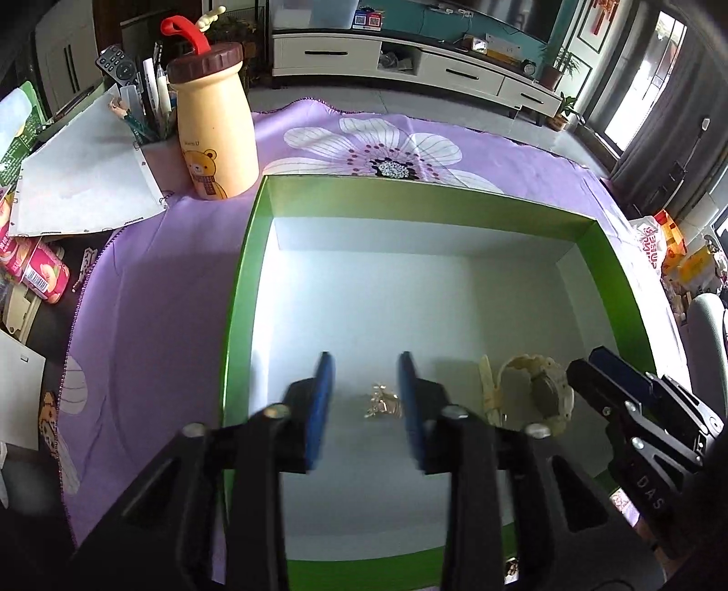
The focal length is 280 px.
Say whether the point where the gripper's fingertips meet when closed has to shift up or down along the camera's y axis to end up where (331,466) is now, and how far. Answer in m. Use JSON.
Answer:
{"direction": "down", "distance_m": 0.068}

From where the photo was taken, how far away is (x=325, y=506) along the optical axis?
0.403 feet

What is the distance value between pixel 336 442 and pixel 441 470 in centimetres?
9.3

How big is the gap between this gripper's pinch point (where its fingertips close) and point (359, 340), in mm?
50

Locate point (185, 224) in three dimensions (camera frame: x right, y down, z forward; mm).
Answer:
(-160, -57, 209)

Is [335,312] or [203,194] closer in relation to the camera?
[335,312]

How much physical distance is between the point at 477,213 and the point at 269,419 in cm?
17.9

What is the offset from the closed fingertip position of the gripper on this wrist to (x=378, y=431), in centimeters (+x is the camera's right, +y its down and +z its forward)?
(0.9, 5.1, 2.1)

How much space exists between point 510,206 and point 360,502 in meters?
0.218

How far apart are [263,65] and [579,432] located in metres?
1.919

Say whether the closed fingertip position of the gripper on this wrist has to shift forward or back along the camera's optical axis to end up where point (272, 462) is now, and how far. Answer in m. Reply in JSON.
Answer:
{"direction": "back", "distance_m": 0.074}

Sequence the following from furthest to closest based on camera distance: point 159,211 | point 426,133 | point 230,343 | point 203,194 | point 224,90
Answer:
point 426,133
point 203,194
point 159,211
point 224,90
point 230,343

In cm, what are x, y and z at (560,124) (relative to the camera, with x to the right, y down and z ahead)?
(168.6, -140.4, 163.7)

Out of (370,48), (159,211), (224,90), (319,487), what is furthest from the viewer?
(370,48)

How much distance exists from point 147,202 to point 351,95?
1.550 m

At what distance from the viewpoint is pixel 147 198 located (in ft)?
0.570

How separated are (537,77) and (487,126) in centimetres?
83.4

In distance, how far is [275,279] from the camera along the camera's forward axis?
7.55 inches

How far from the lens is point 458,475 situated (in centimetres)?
5.3

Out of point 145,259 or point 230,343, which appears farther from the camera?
point 145,259

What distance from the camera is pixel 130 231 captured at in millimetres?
197

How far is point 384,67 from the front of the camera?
129.4 centimetres

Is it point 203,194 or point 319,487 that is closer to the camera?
point 319,487

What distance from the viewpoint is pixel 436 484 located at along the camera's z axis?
137 mm

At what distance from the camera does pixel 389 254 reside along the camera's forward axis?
217 mm

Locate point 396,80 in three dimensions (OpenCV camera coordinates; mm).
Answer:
(200, -1256, 1339)

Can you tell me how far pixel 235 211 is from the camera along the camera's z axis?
0.224m
